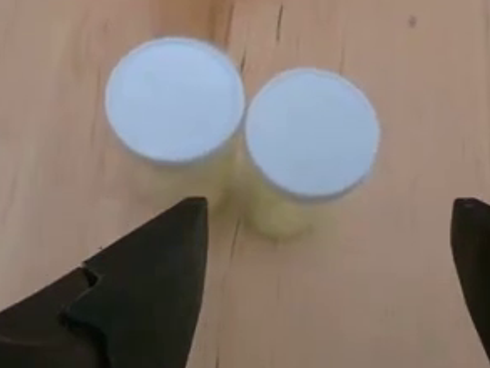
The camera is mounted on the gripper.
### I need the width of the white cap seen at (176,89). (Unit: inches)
1.0 inches.

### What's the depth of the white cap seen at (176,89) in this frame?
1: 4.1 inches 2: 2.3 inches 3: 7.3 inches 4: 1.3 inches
1

